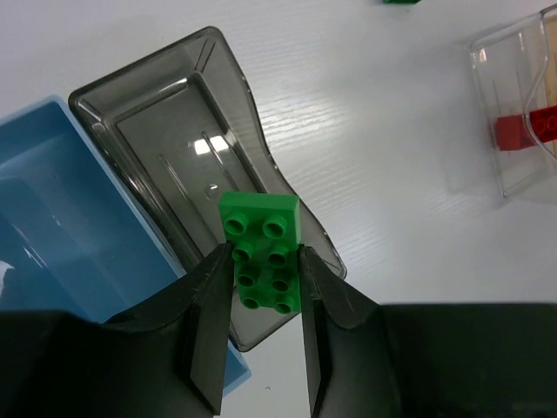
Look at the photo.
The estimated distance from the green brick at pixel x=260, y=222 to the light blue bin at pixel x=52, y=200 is 15.2 centimeters.
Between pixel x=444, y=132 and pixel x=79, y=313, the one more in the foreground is pixel x=79, y=313.
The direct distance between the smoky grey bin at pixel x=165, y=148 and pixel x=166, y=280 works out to 9.0 centimeters.
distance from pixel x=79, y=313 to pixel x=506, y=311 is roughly 24.5 centimeters
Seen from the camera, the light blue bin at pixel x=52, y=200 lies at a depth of 20.6 centimeters.
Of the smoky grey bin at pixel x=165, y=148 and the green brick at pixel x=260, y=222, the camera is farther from the smoky grey bin.
